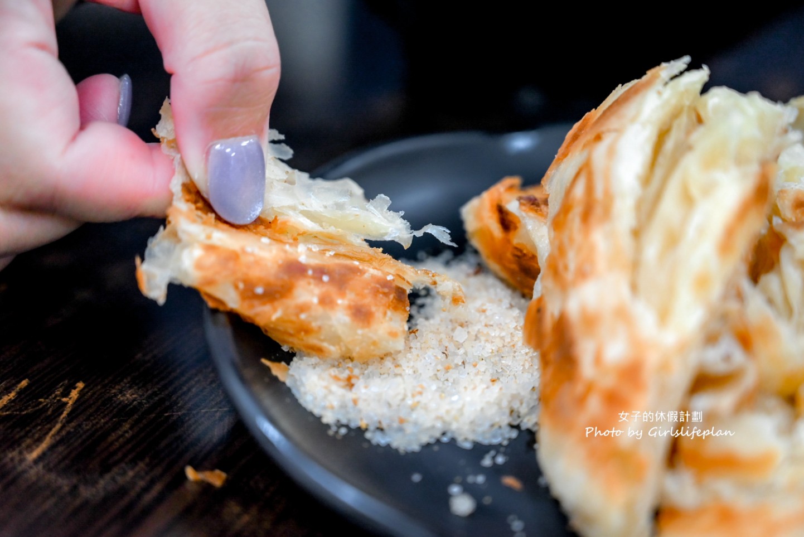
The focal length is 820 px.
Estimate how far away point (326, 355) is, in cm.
12.8
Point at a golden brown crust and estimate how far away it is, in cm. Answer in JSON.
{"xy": [286, 274], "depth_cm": 12.4}
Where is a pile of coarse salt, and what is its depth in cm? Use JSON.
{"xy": [436, 372], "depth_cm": 13.0}
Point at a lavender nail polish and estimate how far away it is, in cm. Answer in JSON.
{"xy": [236, 178], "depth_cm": 12.5}
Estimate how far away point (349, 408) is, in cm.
12.3
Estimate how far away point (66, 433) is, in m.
0.126
